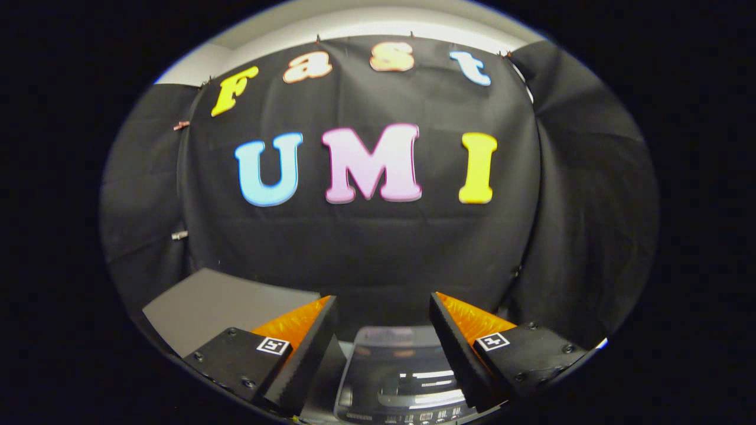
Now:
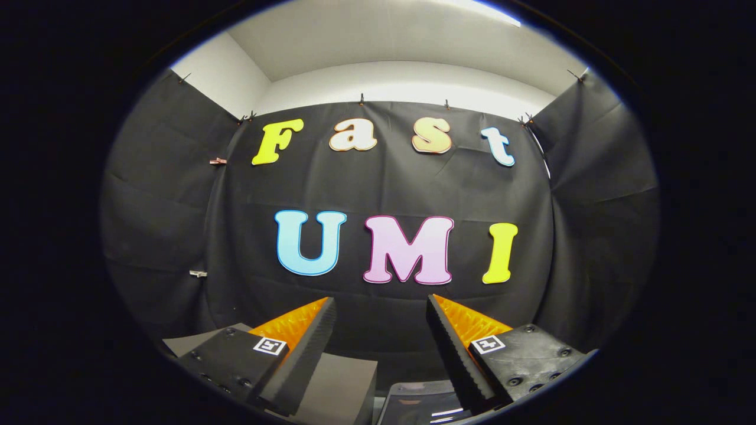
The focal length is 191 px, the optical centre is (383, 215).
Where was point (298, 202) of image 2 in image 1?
[255, 135]
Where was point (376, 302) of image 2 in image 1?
[343, 225]
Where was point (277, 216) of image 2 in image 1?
[237, 152]
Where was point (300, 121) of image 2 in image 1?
[255, 68]
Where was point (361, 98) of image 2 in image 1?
[317, 38]
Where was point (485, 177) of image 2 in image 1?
[455, 91]
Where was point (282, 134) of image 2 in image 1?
[237, 83]
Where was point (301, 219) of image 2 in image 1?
[259, 150]
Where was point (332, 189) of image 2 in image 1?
[287, 117]
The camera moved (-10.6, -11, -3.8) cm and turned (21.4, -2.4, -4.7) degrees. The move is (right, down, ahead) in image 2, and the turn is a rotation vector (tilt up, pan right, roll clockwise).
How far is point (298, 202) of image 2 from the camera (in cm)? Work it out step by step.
Match in image 1: (255, 135)
Lens distortion: too large to triangulate
Estimated depth ≈ 74.8 cm
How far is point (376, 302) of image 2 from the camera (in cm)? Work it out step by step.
Match in image 1: (343, 225)
Lens distortion: too large to triangulate
Estimated depth ≈ 65.4 cm
